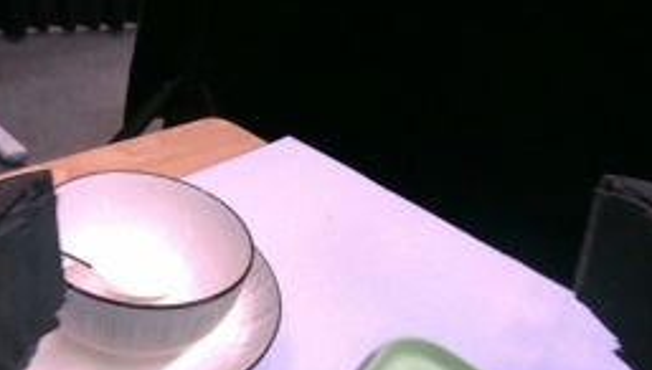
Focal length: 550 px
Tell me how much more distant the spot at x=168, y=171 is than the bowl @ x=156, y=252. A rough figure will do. From the viewpoint, the spot at x=168, y=171 is farther than the bowl @ x=156, y=252 by approximately 0.19 meters.
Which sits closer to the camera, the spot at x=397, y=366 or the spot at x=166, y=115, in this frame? Of the two, the spot at x=397, y=366 and the spot at x=166, y=115, the one nearest the camera is the spot at x=397, y=366.
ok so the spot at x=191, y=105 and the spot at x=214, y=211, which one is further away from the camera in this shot In this photo, of the spot at x=191, y=105 and the spot at x=214, y=211, the more distant one is the spot at x=191, y=105.
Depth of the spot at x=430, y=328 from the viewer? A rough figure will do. In camera coordinates, the spot at x=430, y=328 has a depth of 0.41 meters.
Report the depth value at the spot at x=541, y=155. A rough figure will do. The spot at x=541, y=155 is at a depth of 1.17 meters.
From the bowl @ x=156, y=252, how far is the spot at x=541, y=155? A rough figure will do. The bowl @ x=156, y=252 and the spot at x=541, y=155 are 1.01 meters apart.
